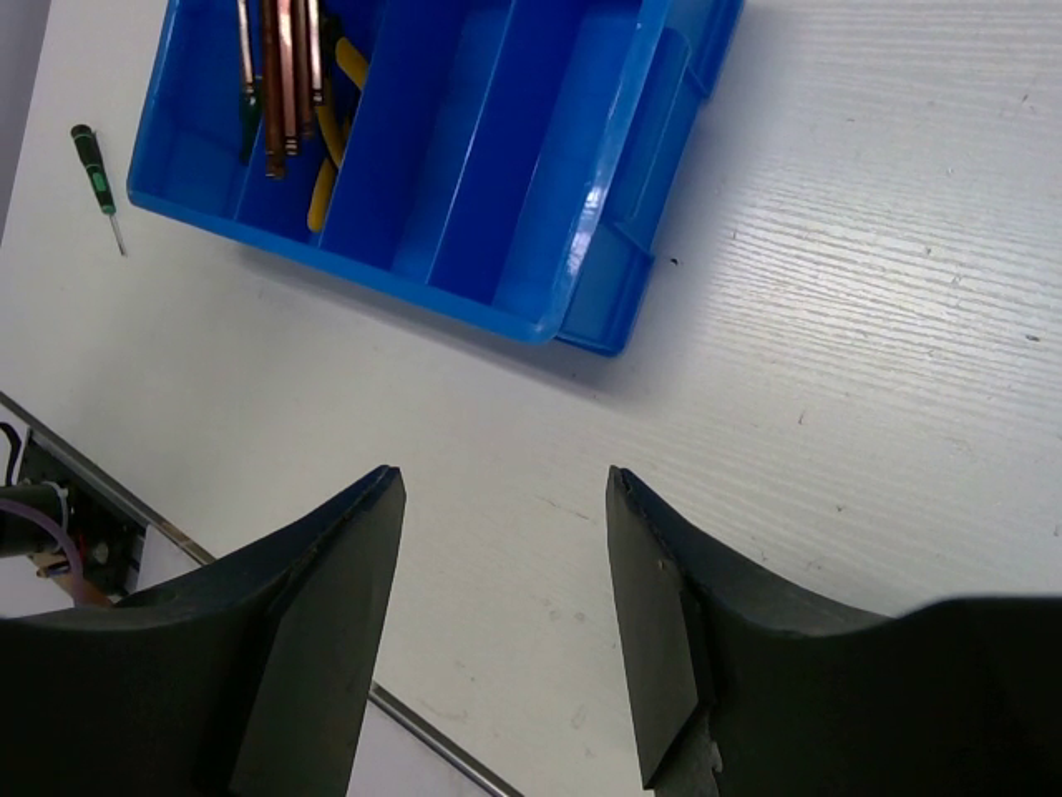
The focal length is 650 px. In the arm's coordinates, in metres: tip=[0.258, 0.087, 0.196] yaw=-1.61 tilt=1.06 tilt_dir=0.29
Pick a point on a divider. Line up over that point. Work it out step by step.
Divider: at (357, 135)
Where the gripper would land: (714, 474)
Gap right in the picture ~ -0.179 m
Gap up in the picture ~ 0.186 m
Picture right, in the arm's axes = (cos(yaw), sin(yaw)) = (cos(-1.61), sin(-1.61)) = (-0.039, -0.999)
Picture up, in the arm's axes = (-sin(yaw), cos(yaw)) = (0.999, -0.039)
Move = gap right * picture right + gap up * picture up = -0.179 * (-0.039, -0.999) + 0.186 * (0.999, -0.039) = (0.193, 0.172) m
New position = tip + move = (0.258, 0.087) + (0.193, 0.172) = (0.451, 0.259) m
Length of the move = sqrt(0.193**2 + 0.172**2) = 0.259 m
Already lined up (within 0.02 m)? 0.259 >= 0.02, so no
